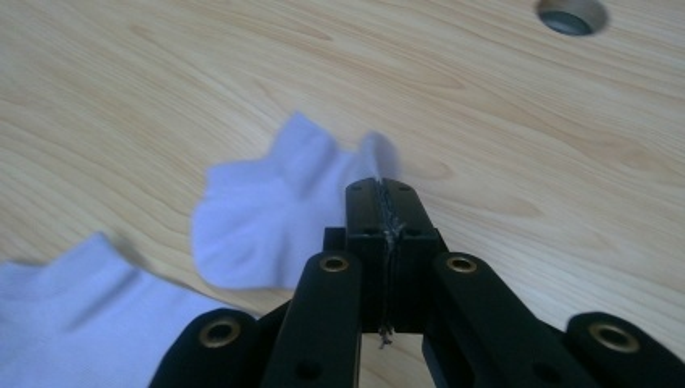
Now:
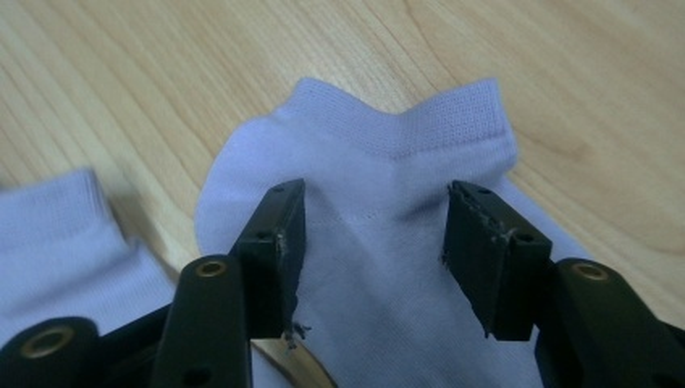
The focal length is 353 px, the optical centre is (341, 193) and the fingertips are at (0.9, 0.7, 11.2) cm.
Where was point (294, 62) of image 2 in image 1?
[207, 142]
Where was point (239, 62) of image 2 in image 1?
[175, 152]
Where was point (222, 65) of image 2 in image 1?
[164, 157]
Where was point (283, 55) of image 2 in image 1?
[199, 140]
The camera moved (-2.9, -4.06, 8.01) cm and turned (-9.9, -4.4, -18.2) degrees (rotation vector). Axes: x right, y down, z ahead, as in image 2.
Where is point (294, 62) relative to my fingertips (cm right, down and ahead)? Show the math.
Same point in image 1: (207, 142)
Lens distortion: small
With the camera's turn undone = (207, 142) rotated by (9.9, 4.4, 18.2) degrees = (264, 44)
Parallax in x = 264 − 294 = -30 px
Pixels from centre = 264 − 341 = -77 px
Depth = (focal length × move right − pixels from centre × move ahead) ÷ parallax = (353 × (-2.9) − (-77) × 8.01) ÷ (-30) = (-1023.7 − (-616.77)) ÷ (-30) = -406.93 ÷ (-30) = 13.6 cm
Right of the camera = (x − centre x) × depth ÷ focal length = (294 − 341) × 13.6 ÷ 353 = -1.8 cm
Down from the camera = (y − centre y) × depth ÷ focal length = (62 − 193) × 13.6 ÷ 353 = -5.0 cm
Offset = (right, down, depth) − fingertips = (-1.8, -5.0, 13.6) − (0.9, 0.7, 11.2) = (-2.7, -5.7, 2.4) cm
Is that point where the fingertips would close? no
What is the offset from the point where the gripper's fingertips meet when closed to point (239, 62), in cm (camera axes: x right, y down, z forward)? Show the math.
Same point in image 1: (175, 152)
Lens distortion: small
With the camera's turn undone = (175, 152) rotated by (9.9, 4.4, 18.2) degrees = (231, 44)
Parallax in y = 44 − 62 = -18 px
Pixels from centre = 44 − 193 = -149 px
Depth = (focal length × move down − pixels from centre × move ahead) ÷ parallax = (353 × (-4.06) − (-149) × 8.01) ÷ (-18) = (-1433.18 − (-1193.49)) ÷ (-18) = -239.69 ÷ (-18) = 13.3 cm
Right of the camera = (x − centre x) × depth ÷ focal length = (239 − 341) × 13.3 ÷ 353 = -3.8 cm
Down from the camera = (y − centre y) × depth ÷ focal length = (62 − 193) × 13.3 ÷ 353 = -4.9 cm
Offset = (right, down, depth) − fingertips = (-3.8, -4.9, 13.3) − (0.9, 0.7, 11.2) = (-4.7, -5.6, 2.1) cm
Is that point where the fingertips would close? no
